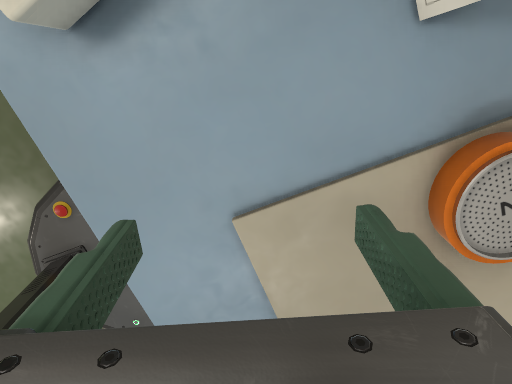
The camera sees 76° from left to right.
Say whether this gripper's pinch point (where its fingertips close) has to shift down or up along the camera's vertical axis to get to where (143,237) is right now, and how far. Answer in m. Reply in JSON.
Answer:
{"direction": "down", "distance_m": 0.025}

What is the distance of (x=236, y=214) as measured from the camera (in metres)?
0.310

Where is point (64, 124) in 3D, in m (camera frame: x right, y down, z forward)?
(-0.161, -0.057, 0.278)

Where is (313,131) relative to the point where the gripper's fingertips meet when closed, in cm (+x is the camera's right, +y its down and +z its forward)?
(5.3, -7.0, 11.9)

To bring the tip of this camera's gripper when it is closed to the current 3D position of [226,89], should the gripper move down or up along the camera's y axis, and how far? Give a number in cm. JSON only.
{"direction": "up", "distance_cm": 10.2}

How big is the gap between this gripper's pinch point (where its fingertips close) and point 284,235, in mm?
151

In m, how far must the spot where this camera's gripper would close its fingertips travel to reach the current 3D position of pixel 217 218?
0.152

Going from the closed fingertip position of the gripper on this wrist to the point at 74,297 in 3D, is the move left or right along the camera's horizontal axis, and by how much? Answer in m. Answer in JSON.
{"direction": "left", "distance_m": 0.054}

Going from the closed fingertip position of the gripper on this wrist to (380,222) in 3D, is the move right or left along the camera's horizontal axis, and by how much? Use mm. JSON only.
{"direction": "right", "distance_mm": 57}

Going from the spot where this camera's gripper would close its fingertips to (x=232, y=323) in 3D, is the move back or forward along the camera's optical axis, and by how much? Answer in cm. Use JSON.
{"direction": "back", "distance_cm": 8.9}

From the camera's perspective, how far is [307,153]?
0.948 feet

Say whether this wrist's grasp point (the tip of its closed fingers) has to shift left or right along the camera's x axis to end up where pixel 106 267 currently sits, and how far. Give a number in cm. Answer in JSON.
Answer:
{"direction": "left", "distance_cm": 5.2}

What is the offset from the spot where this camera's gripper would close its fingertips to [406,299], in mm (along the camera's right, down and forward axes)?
(54, 17, -54)

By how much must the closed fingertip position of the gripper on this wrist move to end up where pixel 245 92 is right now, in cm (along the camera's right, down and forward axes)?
(-0.4, -10.0, 10.7)

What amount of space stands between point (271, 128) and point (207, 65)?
7.2 centimetres

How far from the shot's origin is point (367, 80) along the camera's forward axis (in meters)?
0.267

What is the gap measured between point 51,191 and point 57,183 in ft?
0.095

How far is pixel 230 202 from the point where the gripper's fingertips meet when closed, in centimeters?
14.4

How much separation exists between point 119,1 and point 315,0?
14.6 centimetres

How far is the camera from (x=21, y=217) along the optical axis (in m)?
1.144
